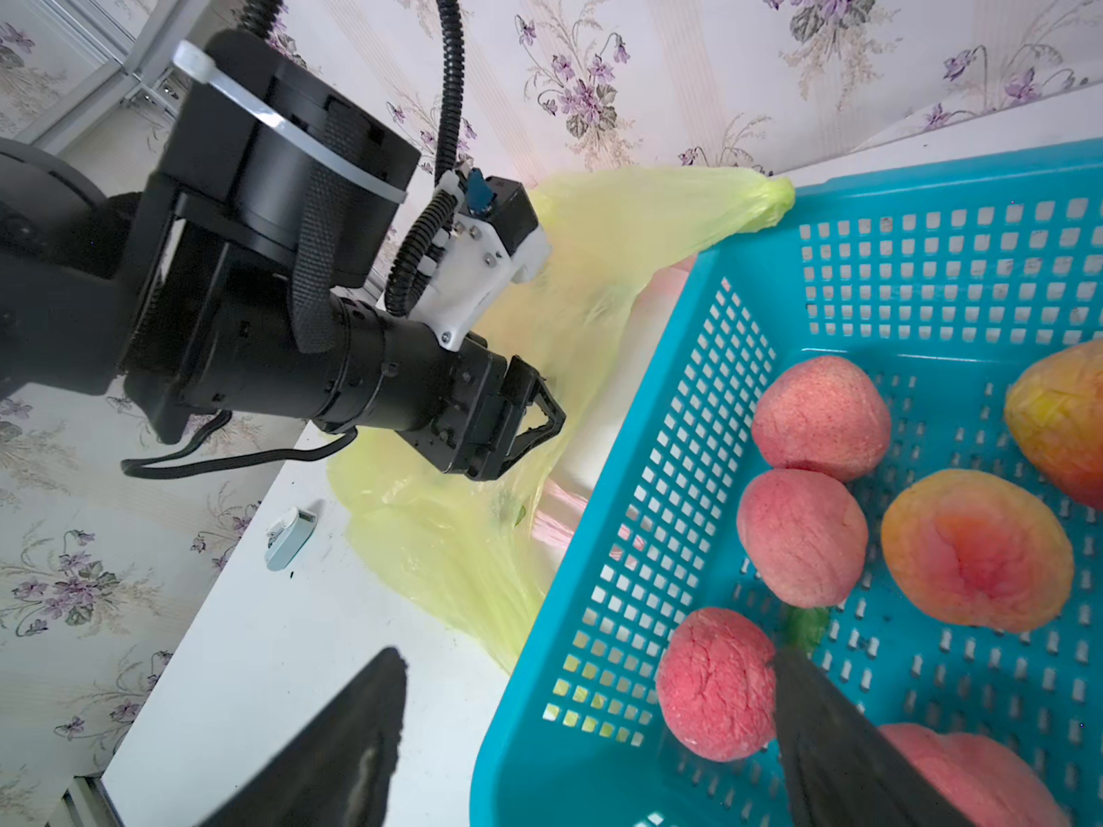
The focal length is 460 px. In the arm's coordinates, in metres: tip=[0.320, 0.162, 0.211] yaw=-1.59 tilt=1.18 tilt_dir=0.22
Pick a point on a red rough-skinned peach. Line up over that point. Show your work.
Red rough-skinned peach: at (718, 685)
Where the gripper would land: (769, 742)
Error right in the picture ≈ -0.014 m
Error up in the picture ≈ 0.020 m
Picture right, in the arm's axes = (cos(yaw), sin(yaw)) = (cos(-1.59), sin(-1.59)) = (-0.019, -1.000)
Picture up, in the arm's axes = (-sin(yaw), cos(yaw)) = (1.000, -0.019)
Move = error right × picture right + error up × picture up = -0.014 × (-0.019, -1.000) + 0.020 × (1.000, -0.019) = (0.020, 0.014) m
Target = tip + move = (0.320, 0.162) + (0.020, 0.014) = (0.340, 0.176) m
Distance to move = √(0.020² + 0.014²) = 0.024 m
Lined up before the move (within 0.02 m)? 0.024 ≥ 0.02, so no
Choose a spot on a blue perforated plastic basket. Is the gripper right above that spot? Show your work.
Blue perforated plastic basket: at (988, 249)
Where the gripper would land: (769, 742)
Error right in the picture ≈ 0.163 m
Error up in the picture ≈ 0.194 m
Picture right, in the arm's axes = (cos(yaw), sin(yaw)) = (cos(-1.59), sin(-1.59)) = (-0.019, -1.000)
Picture up, in the arm's axes = (-sin(yaw), cos(yaw)) = (1.000, -0.019)
Move = error right × picture right + error up × picture up = 0.163 × (-0.019, -1.000) + 0.194 × (1.000, -0.019) = (0.191, -0.167) m
Target = tip + move = (0.320, 0.162) + (0.191, -0.167) = (0.511, -0.005) m
Distance to move = √(0.191² + (-0.167)²) = 0.254 m
Lined up (within 0.02 m)? 0.254 ≥ 0.02, so no
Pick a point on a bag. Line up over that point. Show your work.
Bag: at (775, 196)
Where the gripper would land: (769, 742)
Error right in the picture ≈ 0.076 m
Error up in the picture ≈ 0.223 m
Picture right, in the arm's axes = (cos(yaw), sin(yaw)) = (cos(-1.59), sin(-1.59)) = (-0.019, -1.000)
Picture up, in the arm's axes = (-sin(yaw), cos(yaw)) = (1.000, -0.019)
Move = error right × picture right + error up × picture up = 0.076 × (-0.019, -1.000) + 0.223 × (1.000, -0.019) = (0.222, -0.080) m
Target = tip + move = (0.320, 0.162) + (0.222, -0.080) = (0.542, 0.082) m
Distance to move = √(0.222² + (-0.080)²) = 0.236 m
Lined up before the move (within 0.02 m)? 0.236 ≥ 0.02, so no
